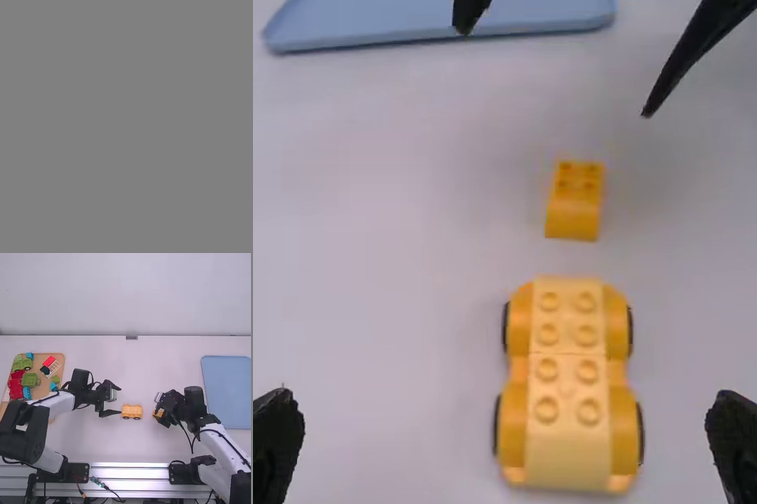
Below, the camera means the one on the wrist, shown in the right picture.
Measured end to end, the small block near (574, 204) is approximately 1.9 inches.
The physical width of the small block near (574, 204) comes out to 1.3 inches.
